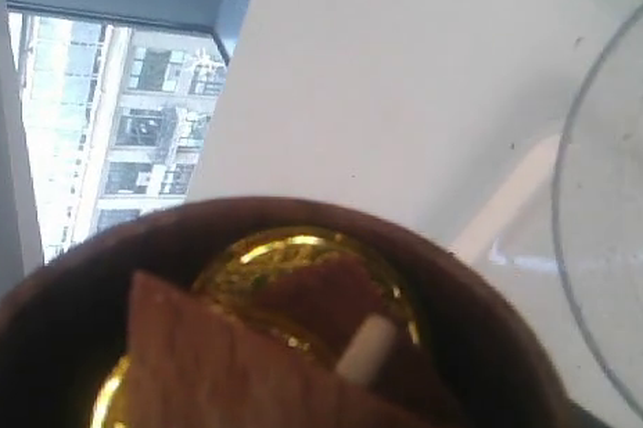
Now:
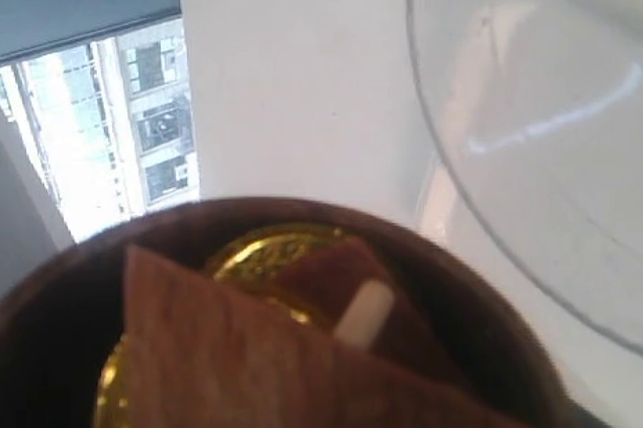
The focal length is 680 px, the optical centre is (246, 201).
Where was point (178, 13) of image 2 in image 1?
[207, 32]
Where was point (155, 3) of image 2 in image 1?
[188, 15]
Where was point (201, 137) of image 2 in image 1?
[204, 157]
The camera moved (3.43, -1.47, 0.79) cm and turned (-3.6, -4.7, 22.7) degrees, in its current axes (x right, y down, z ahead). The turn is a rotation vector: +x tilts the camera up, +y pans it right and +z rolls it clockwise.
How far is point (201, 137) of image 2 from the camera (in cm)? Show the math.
Same point in image 1: (204, 157)
Lens distortion: small
Corrected for the turn = (204, 157) rotated by (3.6, 4.7, -22.7) degrees = (236, 124)
Disparity in x = 236 - 201 = 35 px
Pixels from centre = 236 - 246 = -10 px
Depth = (focal length * move right - pixels from centre * move ahead) / disparity = (680 * 3.43 - (-10) * 0.79) / 35 = (2332.4 - (-7.9)) / 35 = 2340.3 / 35 = 66.9 cm
